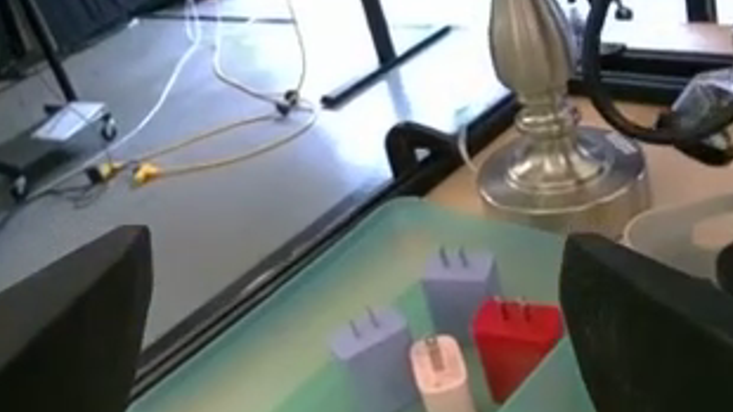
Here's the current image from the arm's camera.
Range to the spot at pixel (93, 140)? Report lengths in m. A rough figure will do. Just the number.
3.43
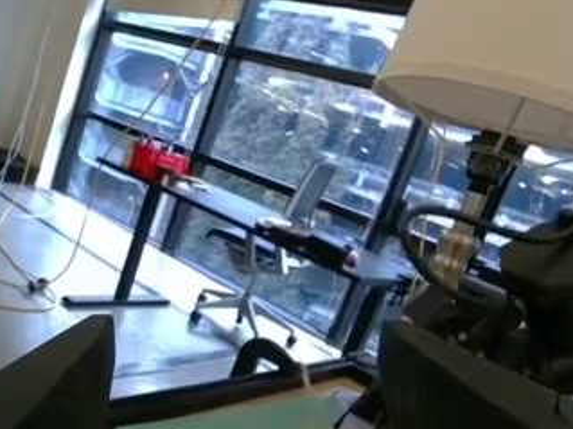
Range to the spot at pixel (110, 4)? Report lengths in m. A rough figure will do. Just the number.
4.96
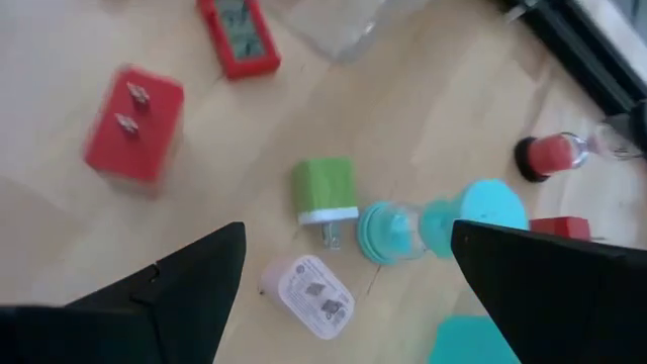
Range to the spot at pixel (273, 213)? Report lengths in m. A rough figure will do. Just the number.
0.21
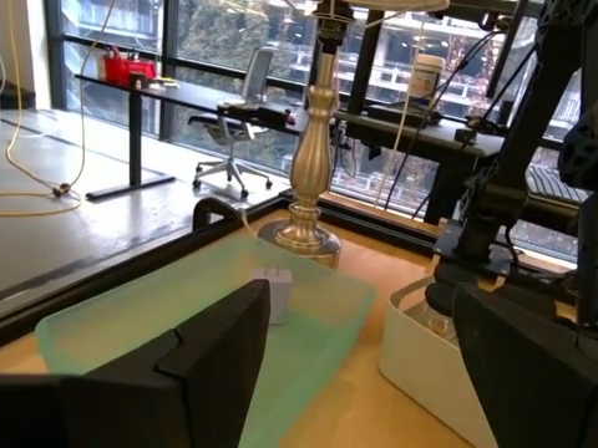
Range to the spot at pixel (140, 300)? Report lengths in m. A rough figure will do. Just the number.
0.39
